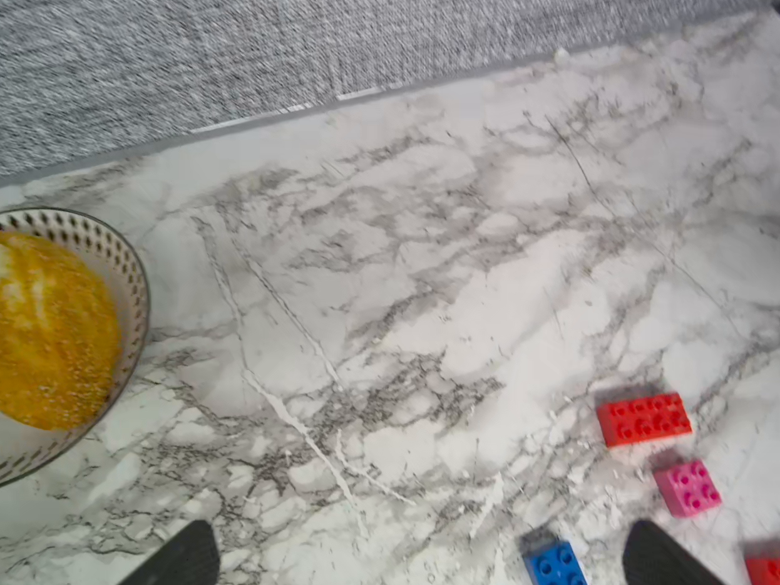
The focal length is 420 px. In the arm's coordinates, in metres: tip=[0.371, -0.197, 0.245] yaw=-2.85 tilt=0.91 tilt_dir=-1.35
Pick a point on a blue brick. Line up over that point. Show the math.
Blue brick: pixel (558, 575)
Going straight down, the gripper lands at: (386, 520)
Gap right in the image ~ 0.116 m
Gap up in the image ~ -0.031 m
Image right, in the arm's axes = (cos(yaw), sin(yaw)) = (cos(-2.85), sin(-2.85)) = (-0.958, -0.287)
Image up, in the arm's axes = (-sin(yaw), cos(yaw)) = (0.287, -0.958)
Move = gap right * image right + gap up * image up = 0.116 * (-0.958, -0.287) + (-0.031) * (0.287, -0.958) = (-0.120, -0.004) m
Goal = tip + move = (0.371, -0.197) + (-0.120, -0.004) = (0.251, -0.201) m
Length of the move = sqrt((-0.120)**2 + (-0.004)**2) = 0.120 m
Already lined up (within 0.02 m)? 0.120 >= 0.02, so no
